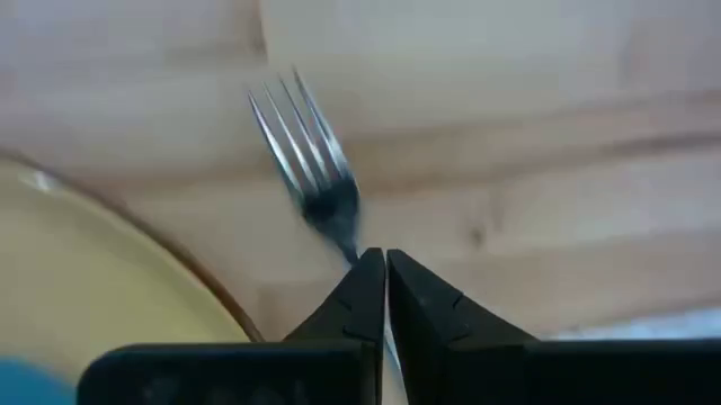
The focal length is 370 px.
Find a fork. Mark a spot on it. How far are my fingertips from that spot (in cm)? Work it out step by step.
Where the fingertips would meet: at (393, 265), depth ≈ 10.9 cm
Fork: at (317, 173), depth ≈ 14.9 cm
Ahead = object depth - fingertip depth = 14.9 - 10.9 = 4.0 cm
Right of the fingertips ≈ -2.7 cm
Down from the fingertips ≈ -3.0 cm
Straight-line distance = √(ahead² + right² + down²) = √(4.0² + (-2.7)² + (-3.0)²) = 5.7 cm
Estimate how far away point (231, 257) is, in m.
0.15
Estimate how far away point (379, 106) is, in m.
0.14
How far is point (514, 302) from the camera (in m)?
0.17
